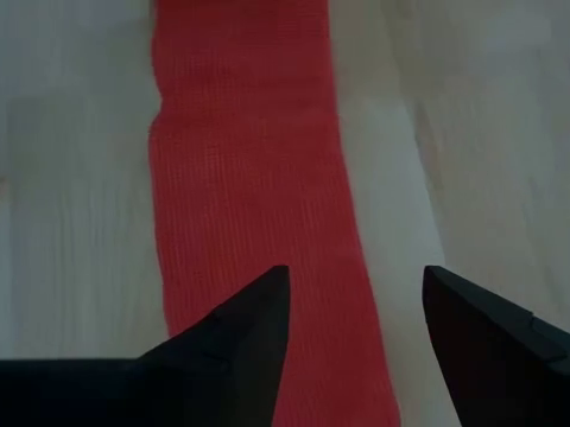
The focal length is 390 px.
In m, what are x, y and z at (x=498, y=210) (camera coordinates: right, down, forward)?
(0.106, -0.002, 0.182)

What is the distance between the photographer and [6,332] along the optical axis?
0.668 feet

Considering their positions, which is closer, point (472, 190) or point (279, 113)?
point (472, 190)

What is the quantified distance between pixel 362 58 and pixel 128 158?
13.7cm

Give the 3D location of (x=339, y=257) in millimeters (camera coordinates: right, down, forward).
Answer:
(27, 22, 188)

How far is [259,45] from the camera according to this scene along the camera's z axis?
21.8 centimetres

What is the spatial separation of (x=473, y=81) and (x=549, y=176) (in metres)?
0.06

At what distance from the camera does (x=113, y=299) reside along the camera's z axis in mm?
200

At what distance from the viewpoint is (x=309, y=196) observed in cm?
19.6

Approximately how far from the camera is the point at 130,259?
0.20m

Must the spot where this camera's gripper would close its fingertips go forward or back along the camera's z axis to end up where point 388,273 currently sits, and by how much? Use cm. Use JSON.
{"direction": "forward", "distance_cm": 7.6}

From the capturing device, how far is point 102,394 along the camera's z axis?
3.8 cm

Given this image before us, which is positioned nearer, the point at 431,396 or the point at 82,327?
the point at 431,396

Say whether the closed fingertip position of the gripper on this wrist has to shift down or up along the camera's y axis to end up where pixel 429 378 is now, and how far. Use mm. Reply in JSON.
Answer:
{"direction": "down", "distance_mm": 57}

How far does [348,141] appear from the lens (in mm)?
200

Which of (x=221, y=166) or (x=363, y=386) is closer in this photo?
(x=363, y=386)

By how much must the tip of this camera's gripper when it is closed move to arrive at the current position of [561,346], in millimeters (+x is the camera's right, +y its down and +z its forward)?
(24, 3, -50)

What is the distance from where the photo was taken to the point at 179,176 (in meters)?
0.21

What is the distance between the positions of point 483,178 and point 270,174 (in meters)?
0.11

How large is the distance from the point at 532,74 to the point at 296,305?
17.3 cm

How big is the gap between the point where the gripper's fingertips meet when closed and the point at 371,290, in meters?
0.08

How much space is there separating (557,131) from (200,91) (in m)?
0.19

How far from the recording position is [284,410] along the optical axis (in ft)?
0.58

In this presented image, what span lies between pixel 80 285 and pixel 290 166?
12.2cm

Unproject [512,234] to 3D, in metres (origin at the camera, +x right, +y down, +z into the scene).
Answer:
(0.111, 0.010, 0.179)
